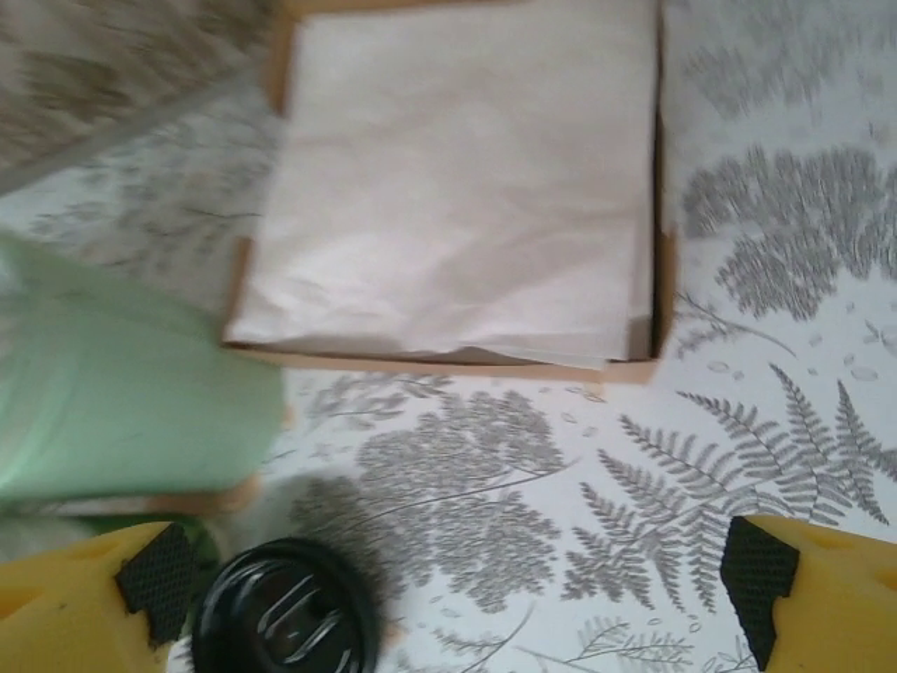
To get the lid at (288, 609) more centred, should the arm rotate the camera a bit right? no
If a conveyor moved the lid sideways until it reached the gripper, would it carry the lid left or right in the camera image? right
